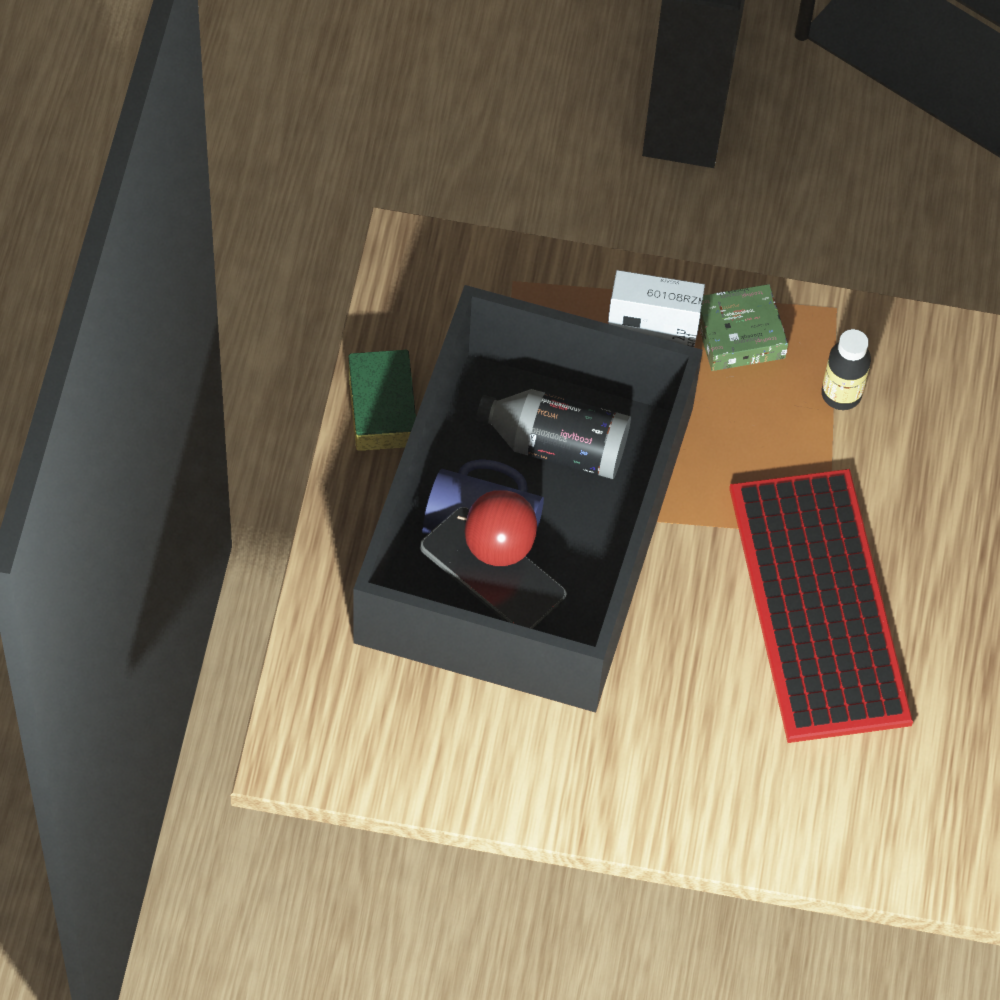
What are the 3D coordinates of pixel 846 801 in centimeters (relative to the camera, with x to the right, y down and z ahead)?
(35.0, 30.5, 348.3)

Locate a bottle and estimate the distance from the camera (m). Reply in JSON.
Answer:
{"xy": [559, 430], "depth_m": 3.605}

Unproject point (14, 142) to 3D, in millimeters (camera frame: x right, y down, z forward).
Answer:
(-690, -508, 4899)

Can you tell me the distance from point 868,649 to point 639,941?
905 mm

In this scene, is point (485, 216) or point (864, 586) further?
point (485, 216)

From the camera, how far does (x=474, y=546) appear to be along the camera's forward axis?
347.1 cm

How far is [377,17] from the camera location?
198.07 inches

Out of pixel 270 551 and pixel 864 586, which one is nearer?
pixel 864 586

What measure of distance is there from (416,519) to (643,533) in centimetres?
26.8

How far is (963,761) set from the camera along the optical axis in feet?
11.52

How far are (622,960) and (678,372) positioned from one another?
1.00m

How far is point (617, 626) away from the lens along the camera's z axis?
11.422ft

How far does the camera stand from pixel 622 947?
4.33 meters

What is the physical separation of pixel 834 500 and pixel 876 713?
0.25 m

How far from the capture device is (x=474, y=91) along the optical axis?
195.76 inches

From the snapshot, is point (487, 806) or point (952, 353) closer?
point (487, 806)

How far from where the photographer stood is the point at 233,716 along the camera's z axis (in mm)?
4470

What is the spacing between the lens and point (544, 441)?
3611 mm

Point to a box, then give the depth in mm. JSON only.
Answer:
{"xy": [741, 328], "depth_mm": 3718}
